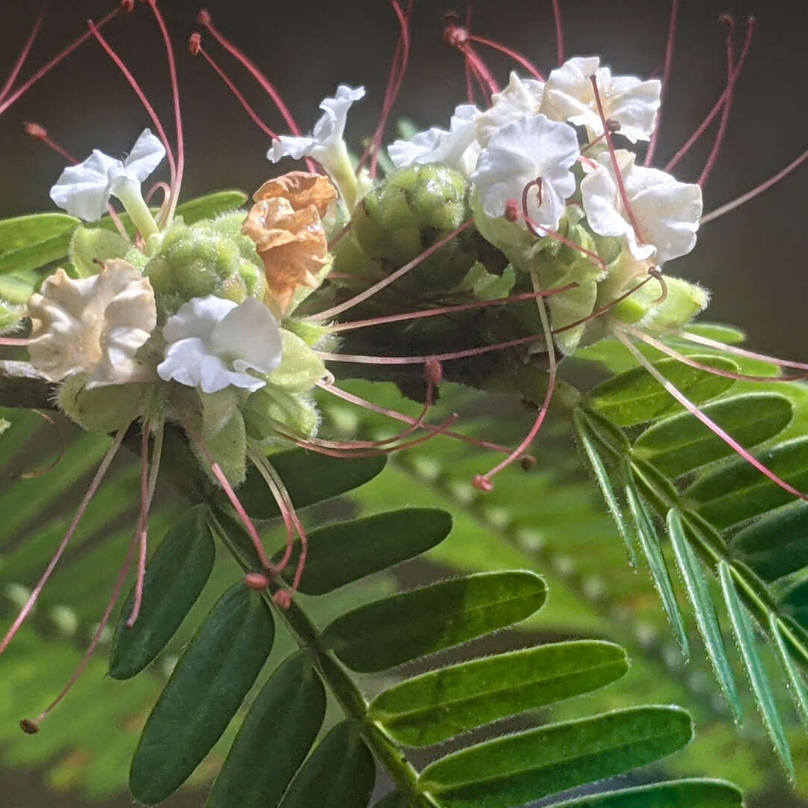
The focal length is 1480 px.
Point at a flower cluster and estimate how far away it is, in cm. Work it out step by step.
Position in the image: (186, 310)
Opposite edges: (57, 271), (324, 369)
Apparent size = √((324 − 57)² + (369 − 271)²) = 284 px
Actual size ≈ 1.5 cm
Depth = focal length × actual size / apparent size = 1480 × 1.5 / 284 = 7.8 cm
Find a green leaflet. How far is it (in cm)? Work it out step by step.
Position in the image: (551, 759)
Opposite edges: (425, 790), (688, 723)
Apparent size = √((688 − 425)² + (790 − 723)²) = 271 px
Actual size ≈ 1.6 cm
Depth = focal length × actual size / apparent size = 1480 × 1.6 / 271 = 8.7 cm
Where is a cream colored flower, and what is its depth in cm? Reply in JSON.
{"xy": [290, 236], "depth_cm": 7.8}
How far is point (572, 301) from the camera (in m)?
0.084
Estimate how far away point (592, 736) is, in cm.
8.6
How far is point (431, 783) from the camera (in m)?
0.086
